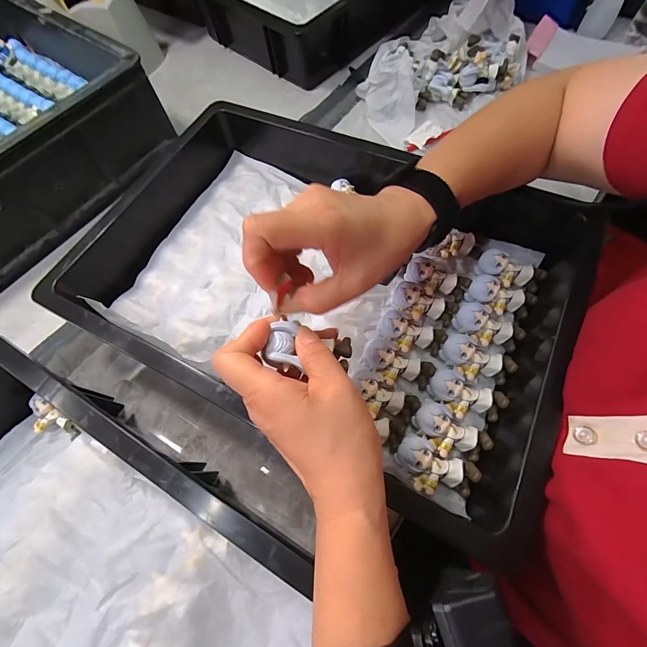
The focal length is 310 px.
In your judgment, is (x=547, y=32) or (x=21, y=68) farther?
(x=21, y=68)

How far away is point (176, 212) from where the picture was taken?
41.0 cm

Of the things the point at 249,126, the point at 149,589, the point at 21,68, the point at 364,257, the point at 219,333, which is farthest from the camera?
the point at 21,68

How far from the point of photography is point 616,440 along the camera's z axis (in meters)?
0.191

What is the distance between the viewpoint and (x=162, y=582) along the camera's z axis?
0.237 meters

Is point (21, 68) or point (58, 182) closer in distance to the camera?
point (58, 182)

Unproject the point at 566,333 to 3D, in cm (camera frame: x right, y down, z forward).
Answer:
(18.6, 0.8, 23.9)

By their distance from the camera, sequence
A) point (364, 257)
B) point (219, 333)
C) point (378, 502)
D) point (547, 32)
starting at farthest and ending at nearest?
point (547, 32), point (219, 333), point (364, 257), point (378, 502)

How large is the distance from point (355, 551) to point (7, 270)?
0.520m

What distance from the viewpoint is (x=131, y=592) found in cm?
23.2

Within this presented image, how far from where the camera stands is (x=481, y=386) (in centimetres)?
28.9

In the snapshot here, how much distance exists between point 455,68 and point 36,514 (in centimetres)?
69.9

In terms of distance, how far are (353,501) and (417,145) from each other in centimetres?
45.5

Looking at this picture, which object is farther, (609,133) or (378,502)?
(609,133)

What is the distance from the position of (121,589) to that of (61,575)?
0.052m

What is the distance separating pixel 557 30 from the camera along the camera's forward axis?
1.441 feet

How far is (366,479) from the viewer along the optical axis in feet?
0.516

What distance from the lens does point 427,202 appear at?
21.8cm

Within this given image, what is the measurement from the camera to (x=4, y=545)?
250 mm

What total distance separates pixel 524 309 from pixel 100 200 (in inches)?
21.64

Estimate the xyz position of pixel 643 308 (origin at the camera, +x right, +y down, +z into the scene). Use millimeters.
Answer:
(199, -10, 194)

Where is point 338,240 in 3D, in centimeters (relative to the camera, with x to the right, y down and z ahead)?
(0.9, -4.8, 17.9)

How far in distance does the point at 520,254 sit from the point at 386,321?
169mm
